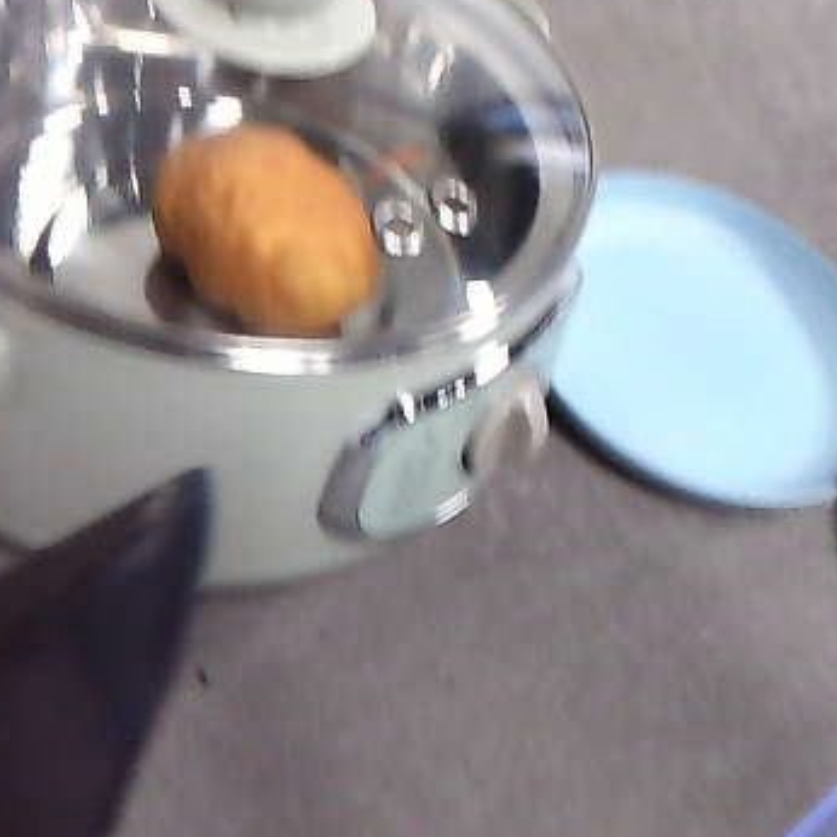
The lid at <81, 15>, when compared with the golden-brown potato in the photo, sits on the left.
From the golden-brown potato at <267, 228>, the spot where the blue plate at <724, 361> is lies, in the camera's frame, 7.2 in right, 2.3 in down and 6.7 in forward.
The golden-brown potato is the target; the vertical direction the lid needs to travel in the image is down.
